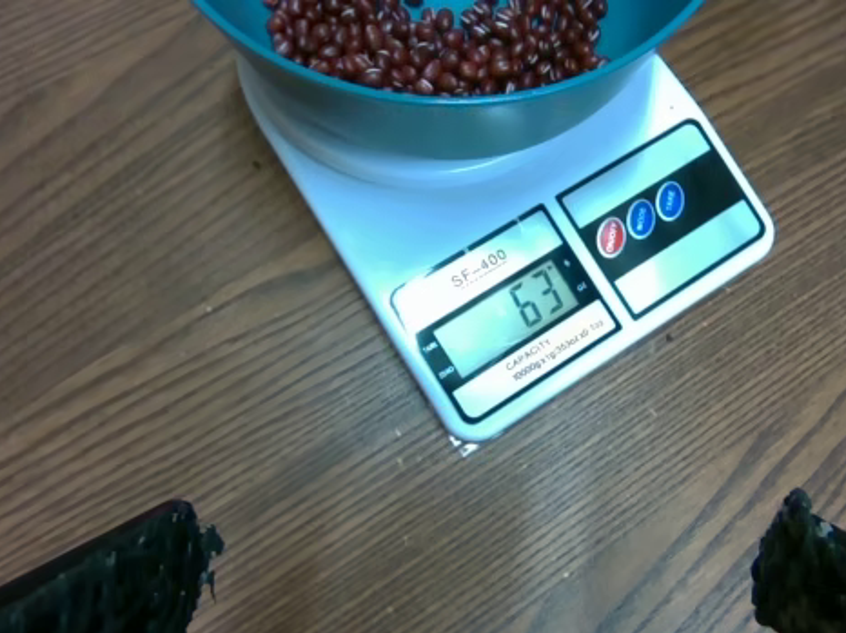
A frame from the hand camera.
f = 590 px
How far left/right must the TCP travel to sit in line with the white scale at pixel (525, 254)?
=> 1.2 centimeters to the right.
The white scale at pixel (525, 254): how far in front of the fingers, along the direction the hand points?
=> 13.9 centimeters.
